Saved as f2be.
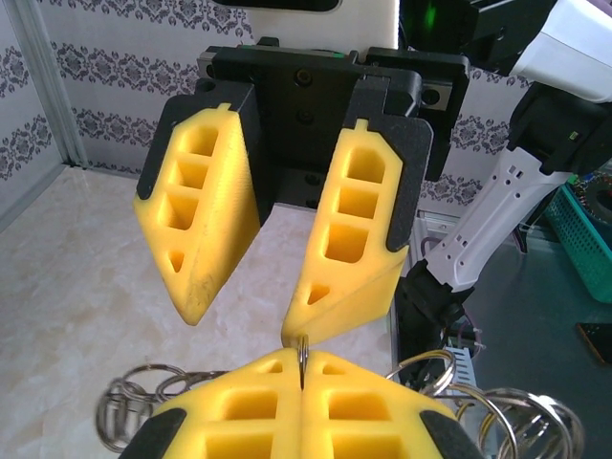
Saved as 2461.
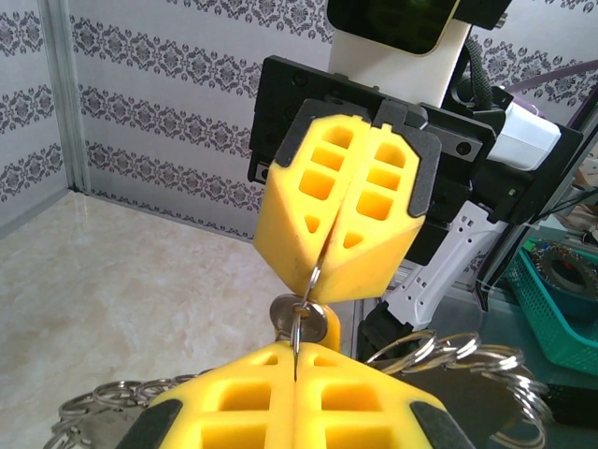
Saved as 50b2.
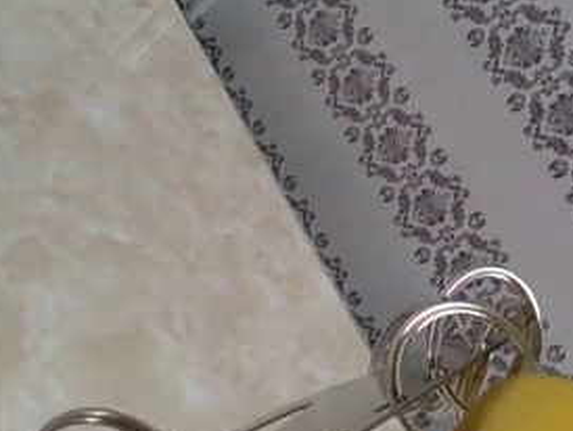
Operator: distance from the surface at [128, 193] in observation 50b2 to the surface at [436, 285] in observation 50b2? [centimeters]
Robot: 27.4
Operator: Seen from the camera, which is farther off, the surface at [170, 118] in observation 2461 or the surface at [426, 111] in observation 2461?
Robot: surface at [170, 118] in observation 2461
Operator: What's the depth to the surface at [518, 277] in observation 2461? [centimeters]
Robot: 84.5
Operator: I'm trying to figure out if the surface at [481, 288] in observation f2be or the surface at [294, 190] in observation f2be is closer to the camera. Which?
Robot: surface at [294, 190] in observation f2be
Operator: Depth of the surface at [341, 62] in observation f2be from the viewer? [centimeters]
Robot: 12.4
